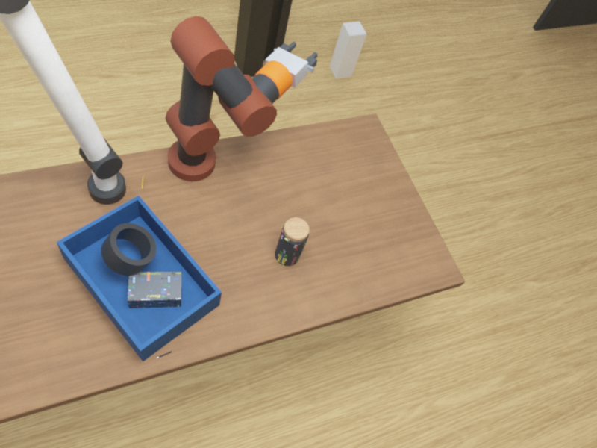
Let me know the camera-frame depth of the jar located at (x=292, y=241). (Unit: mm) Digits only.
1170

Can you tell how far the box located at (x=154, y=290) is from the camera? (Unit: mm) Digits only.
1133

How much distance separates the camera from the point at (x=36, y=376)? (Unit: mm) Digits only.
1048

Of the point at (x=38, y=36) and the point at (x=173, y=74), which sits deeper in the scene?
point at (x=173, y=74)

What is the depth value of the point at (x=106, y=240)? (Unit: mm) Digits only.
1109

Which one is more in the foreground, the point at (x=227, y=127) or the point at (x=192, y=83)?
point at (x=192, y=83)

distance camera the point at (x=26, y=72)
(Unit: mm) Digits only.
2556

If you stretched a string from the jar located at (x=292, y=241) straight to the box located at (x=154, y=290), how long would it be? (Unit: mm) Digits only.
311

